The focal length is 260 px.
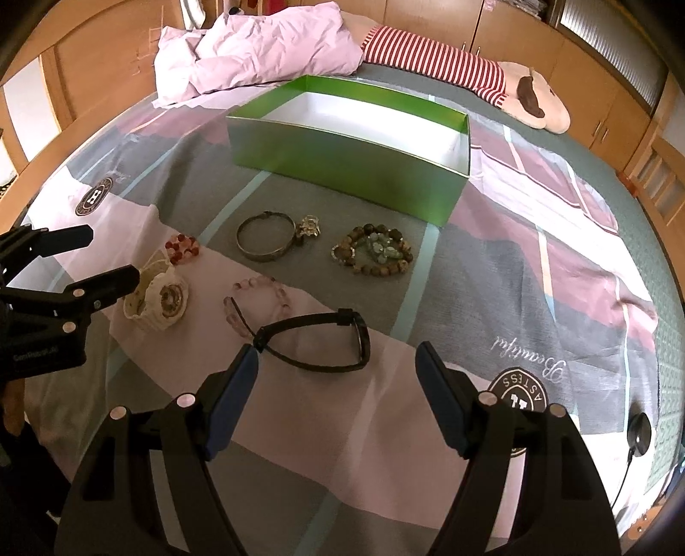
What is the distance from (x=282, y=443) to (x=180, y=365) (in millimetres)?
98

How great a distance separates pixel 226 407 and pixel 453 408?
0.077 meters

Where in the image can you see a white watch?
[156, 297]

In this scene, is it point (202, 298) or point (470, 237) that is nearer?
point (202, 298)

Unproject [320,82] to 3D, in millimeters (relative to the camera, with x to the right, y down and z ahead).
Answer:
(-30, -322, 347)

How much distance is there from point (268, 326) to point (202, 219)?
15.3cm

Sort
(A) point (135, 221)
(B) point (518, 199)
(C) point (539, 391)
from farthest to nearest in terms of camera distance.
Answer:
(B) point (518, 199) → (A) point (135, 221) → (C) point (539, 391)

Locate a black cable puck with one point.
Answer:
(638, 431)

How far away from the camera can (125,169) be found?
0.976ft

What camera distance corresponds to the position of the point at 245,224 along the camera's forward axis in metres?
0.250

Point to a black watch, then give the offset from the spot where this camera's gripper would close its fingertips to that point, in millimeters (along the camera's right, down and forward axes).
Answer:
[321,342], offset (-14, 12, 65)

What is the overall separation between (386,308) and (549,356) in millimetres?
165

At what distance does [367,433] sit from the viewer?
6.32 inches

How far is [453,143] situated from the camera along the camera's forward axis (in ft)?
1.126

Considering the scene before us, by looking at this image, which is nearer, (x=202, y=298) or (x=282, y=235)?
(x=202, y=298)

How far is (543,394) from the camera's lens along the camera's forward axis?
171 mm

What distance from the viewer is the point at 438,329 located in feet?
0.678

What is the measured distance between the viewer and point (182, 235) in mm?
224

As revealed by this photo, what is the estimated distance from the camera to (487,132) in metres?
0.451

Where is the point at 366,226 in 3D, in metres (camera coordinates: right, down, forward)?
(0.027, -0.050, 0.251)
